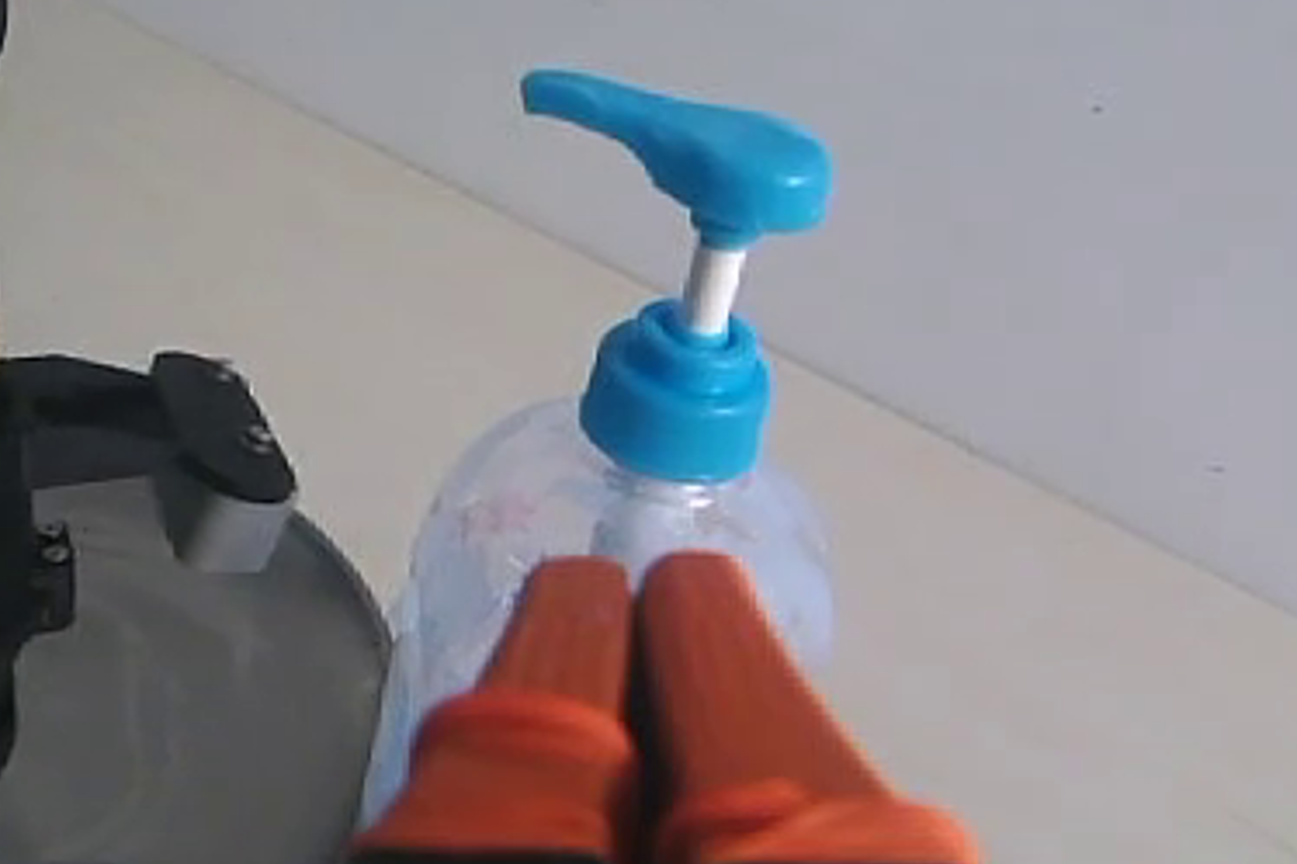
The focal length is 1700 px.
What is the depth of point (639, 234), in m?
0.78
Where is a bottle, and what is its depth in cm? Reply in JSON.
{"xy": [636, 470], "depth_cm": 32.7}
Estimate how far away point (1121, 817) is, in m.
0.56
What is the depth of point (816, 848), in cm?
8.0
